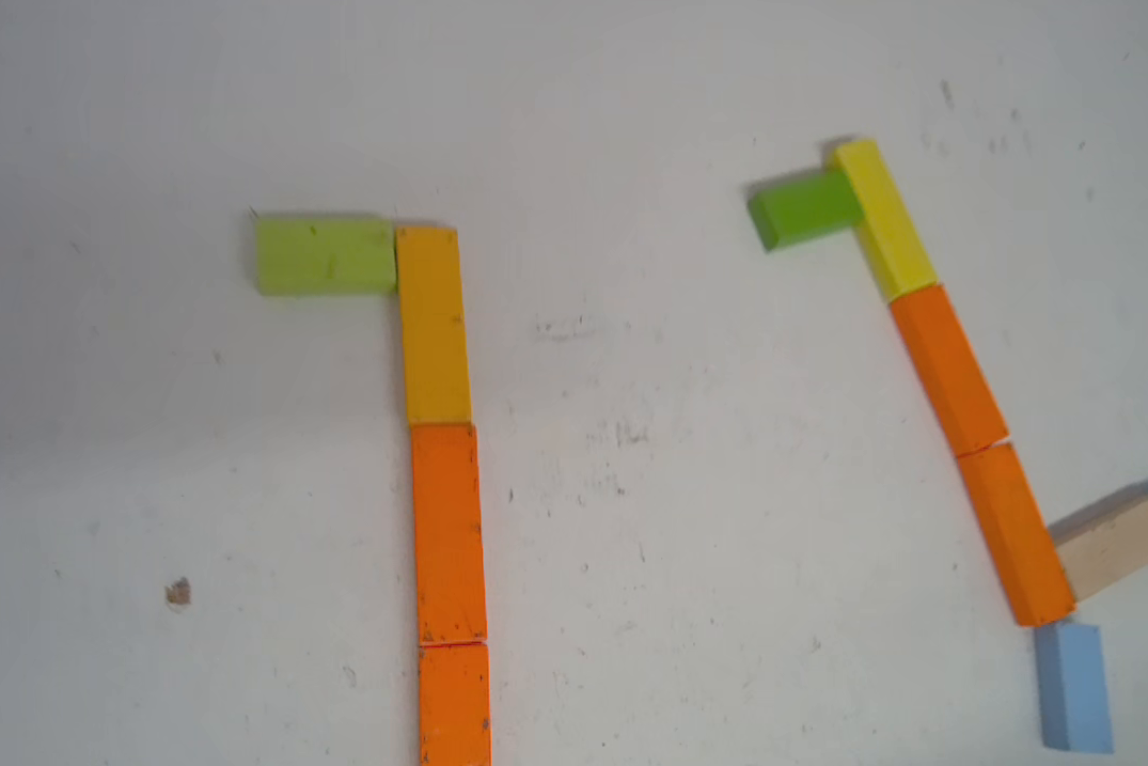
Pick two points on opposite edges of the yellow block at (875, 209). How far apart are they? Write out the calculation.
Real span ≈ 8.7 cm
Endpoints: (846, 143), (912, 290)
Apparent span = √((912 − 846)² + (290 − 143)²) = 161 px
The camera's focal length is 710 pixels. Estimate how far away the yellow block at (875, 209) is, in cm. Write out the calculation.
Distance from the camera = focal length × real span / apparent span = 710 × 8.7 / 161 = 38.4 cm
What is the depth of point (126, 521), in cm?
29.0
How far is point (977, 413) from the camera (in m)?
0.38
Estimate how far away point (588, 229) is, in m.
0.37
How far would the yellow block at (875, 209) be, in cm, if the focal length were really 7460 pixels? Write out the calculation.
Distance from the camera = focal length × real span / apparent span = 7460 × 8.7 / 161 = 403.1 cm
